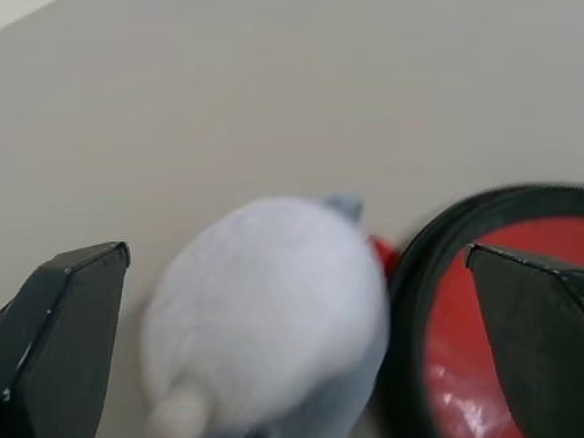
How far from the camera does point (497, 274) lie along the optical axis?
0.318 feet

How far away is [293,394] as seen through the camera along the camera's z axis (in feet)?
0.388

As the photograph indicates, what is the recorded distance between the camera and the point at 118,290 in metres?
0.097

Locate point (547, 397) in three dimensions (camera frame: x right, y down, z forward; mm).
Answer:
(38, 26, 79)

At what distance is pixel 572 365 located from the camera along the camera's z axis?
73 mm

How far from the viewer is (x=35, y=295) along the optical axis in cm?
7.0

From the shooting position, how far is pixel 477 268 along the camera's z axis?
0.106 metres

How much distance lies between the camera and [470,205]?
7.71 inches

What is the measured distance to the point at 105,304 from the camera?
88mm

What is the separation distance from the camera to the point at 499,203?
19.6 centimetres

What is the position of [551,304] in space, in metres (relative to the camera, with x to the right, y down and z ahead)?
(0.038, 0.013, 0.079)

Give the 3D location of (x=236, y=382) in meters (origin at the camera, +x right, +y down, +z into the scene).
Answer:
(-0.012, 0.037, 0.115)
